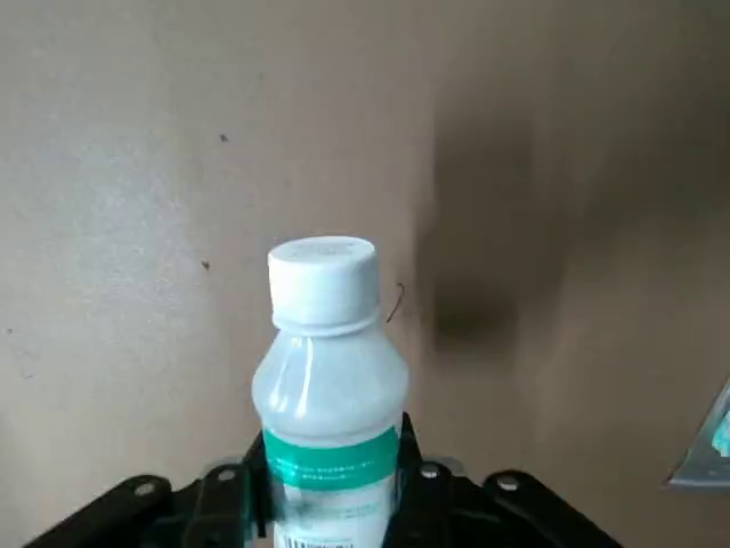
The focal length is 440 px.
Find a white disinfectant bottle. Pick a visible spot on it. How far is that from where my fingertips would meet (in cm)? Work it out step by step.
Where the fingertips would meet: pixel (342, 430), depth ≈ 15.6 cm
White disinfectant bottle: pixel (331, 381), depth ≈ 10.7 cm
Forward = object depth − fingertip depth = 10.7 − 15.6 = -4.9 cm
Right of the fingertips ≈ 0.0 cm
Down from the fingertips ≈ -2.9 cm
Distance = √(forward² + right² + down²) = √((-4.9)² + 0.0² + (-2.9)²) = 5.7 cm
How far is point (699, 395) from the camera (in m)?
0.20
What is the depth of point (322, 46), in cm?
15.2
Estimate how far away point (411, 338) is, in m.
0.20
